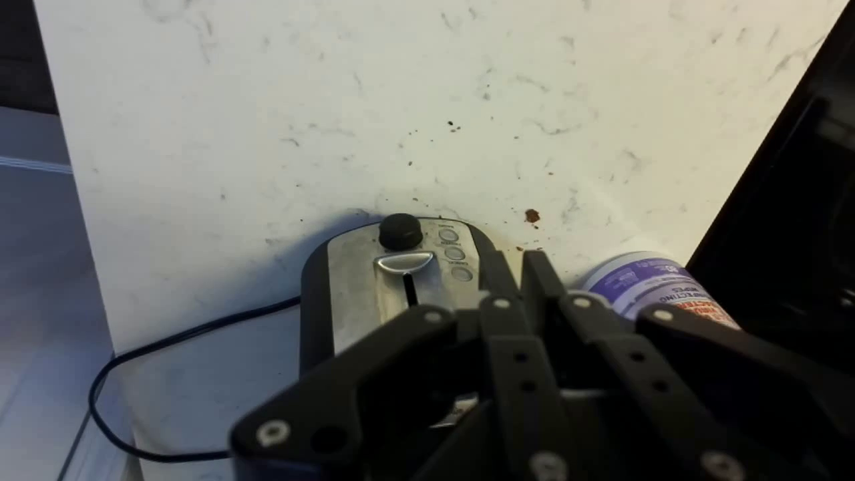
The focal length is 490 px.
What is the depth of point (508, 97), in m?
0.33
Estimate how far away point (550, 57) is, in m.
0.32
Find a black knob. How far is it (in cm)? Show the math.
Pixel: (402, 236)
Endpoints: (379, 231), (421, 231)
Apparent size = 421 − 379 = 42 px
Actual size ≈ 2.7 cm
Depth = focal length × actual size ÷ apparent size = 490 × 2.7 ÷ 42 = 31.5 cm
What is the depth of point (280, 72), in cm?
29.2
